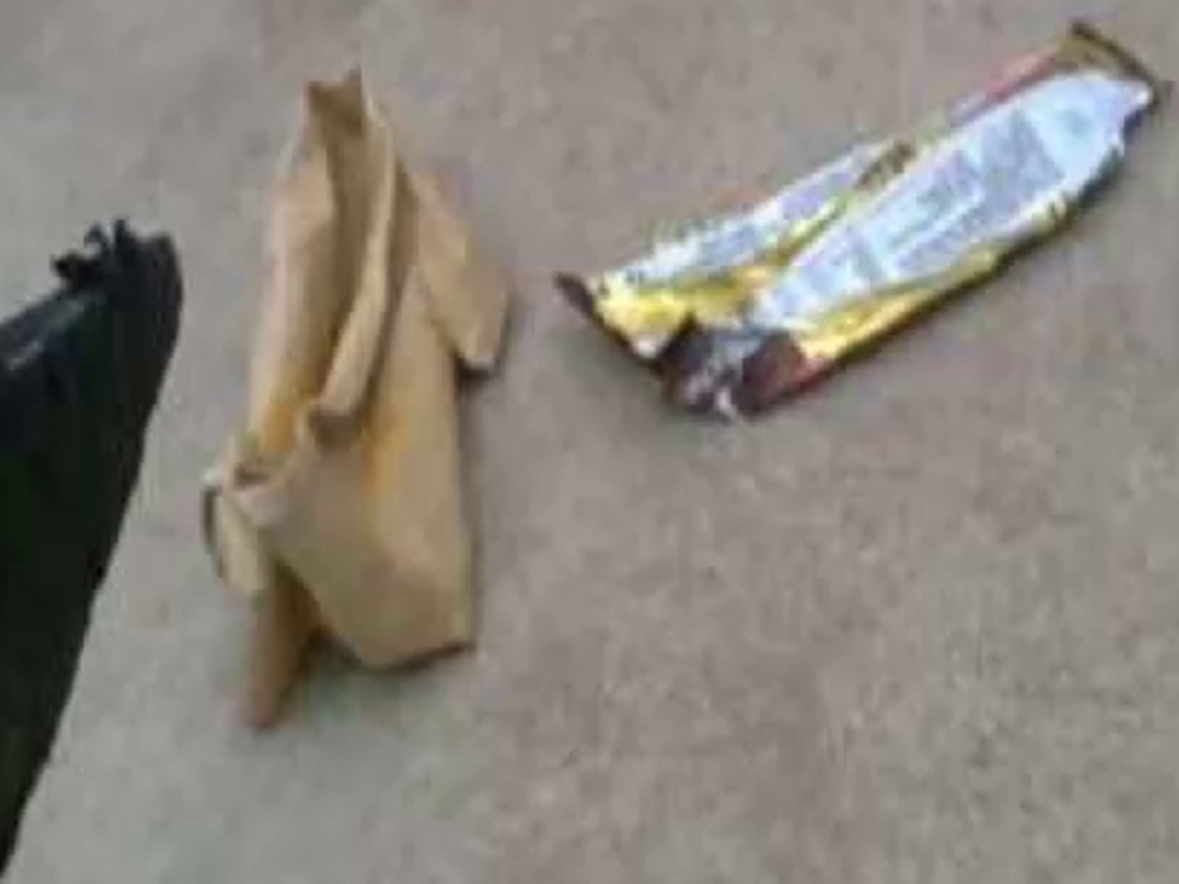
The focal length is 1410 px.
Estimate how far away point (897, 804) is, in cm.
34.1
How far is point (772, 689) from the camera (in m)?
0.371
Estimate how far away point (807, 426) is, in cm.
42.8
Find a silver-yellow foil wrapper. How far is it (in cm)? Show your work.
Position in the image: (778, 293)
Opposite edges: (637, 355), (1163, 97)
Size in the image = sqrt((1163 - 637)^2 + (355 - 97)^2) = 586 px
Physical size ≈ 19.4 cm
Depth = focal length * physical size / size in the image = 1410 * 19.4 / 586 = 46.7 cm
